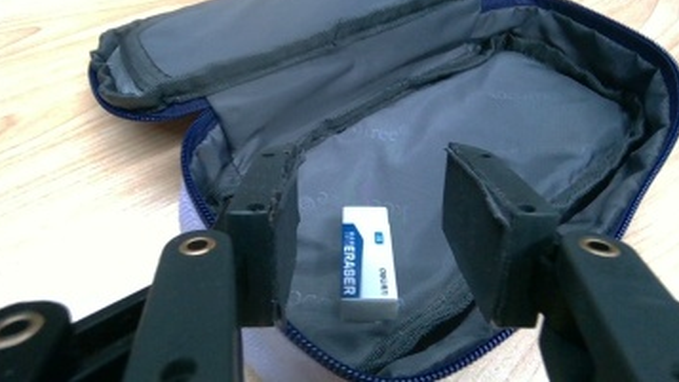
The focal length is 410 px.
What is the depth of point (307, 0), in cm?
21.3
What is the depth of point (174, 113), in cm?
15.9
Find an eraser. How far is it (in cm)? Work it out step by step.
Position in the image: (368, 261)
Opposite edges: (368, 208), (368, 320)
Apparent size = 320 - 208 = 112 px
Physical size ≈ 3.9 cm
Depth = focal length * physical size / apparent size = 410 * 3.9 / 112 = 14.3 cm
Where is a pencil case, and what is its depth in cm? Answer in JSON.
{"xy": [459, 116], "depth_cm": 20.6}
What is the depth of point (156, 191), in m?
0.176
